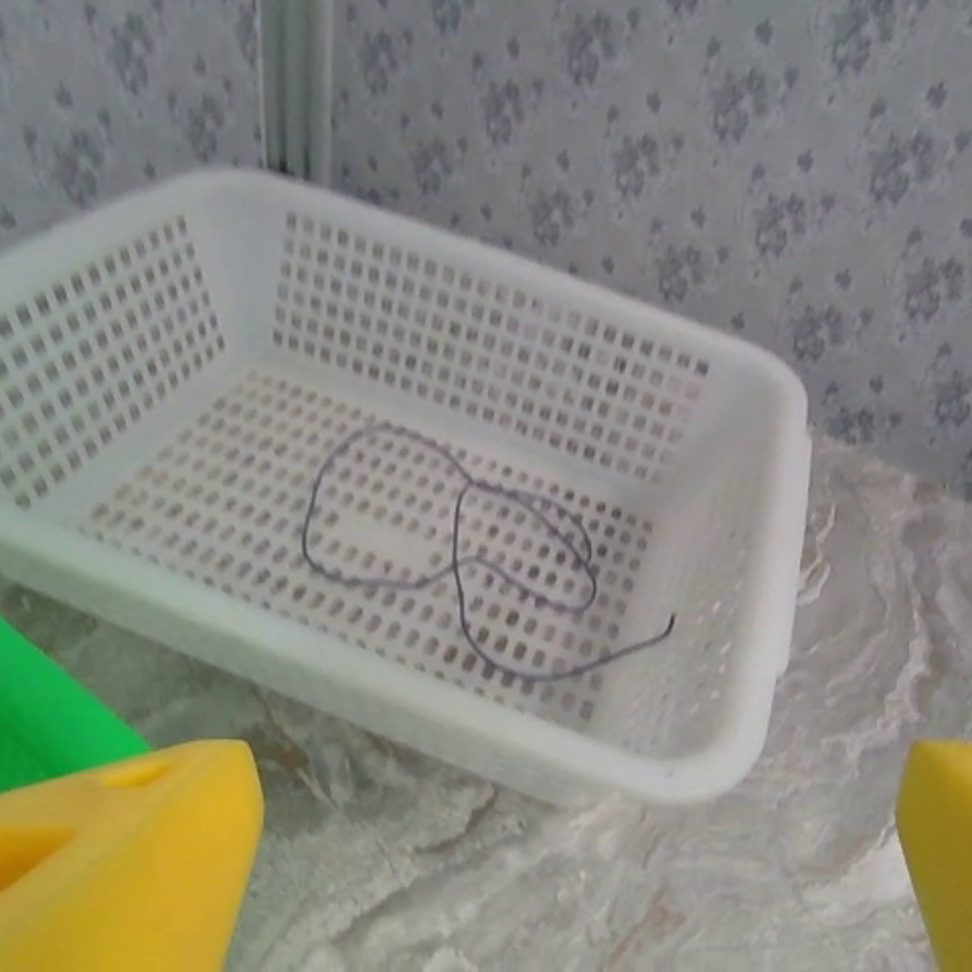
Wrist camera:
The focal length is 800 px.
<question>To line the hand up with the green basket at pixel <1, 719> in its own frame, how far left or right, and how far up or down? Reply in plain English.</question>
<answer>In the gripper frame, pointing the fingers straight at the green basket at pixel <1, 719> calls for a shift of 159 mm left and 80 mm down.</answer>
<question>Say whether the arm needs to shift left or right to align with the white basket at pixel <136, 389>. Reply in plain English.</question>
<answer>With respect to the fingers, the white basket at pixel <136, 389> is located on the left.</answer>
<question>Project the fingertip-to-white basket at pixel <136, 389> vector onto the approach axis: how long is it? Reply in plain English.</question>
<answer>The axial distance from the jaws to the white basket at pixel <136, 389> is 312 mm.</answer>
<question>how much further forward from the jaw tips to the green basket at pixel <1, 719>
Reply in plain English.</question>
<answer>The along-axis distance from the fingertips to the green basket at pixel <1, 719> works out to 98 mm.</answer>
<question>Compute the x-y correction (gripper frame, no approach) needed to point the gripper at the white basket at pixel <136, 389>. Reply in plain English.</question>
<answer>To center the white basket at pixel <136, 389> on the tool axis, the gripper moves 224 mm left and 57 mm down.</answer>
